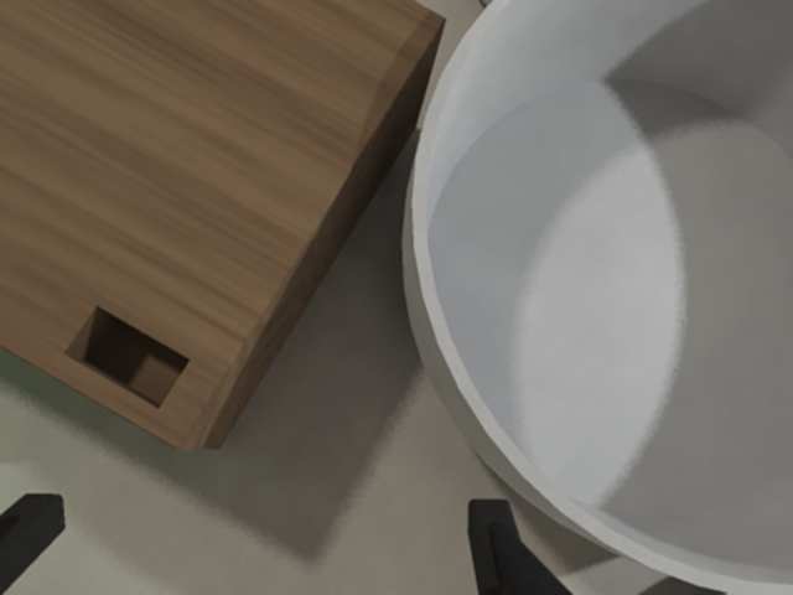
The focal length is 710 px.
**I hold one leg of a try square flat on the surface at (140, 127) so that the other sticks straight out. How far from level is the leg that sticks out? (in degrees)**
90°

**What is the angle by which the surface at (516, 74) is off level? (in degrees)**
78°

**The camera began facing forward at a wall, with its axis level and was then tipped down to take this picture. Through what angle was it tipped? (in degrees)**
77°

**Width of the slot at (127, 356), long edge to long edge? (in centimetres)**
1.3 cm

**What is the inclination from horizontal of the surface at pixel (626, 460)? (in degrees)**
0°

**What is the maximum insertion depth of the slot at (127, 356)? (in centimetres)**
1.9 cm

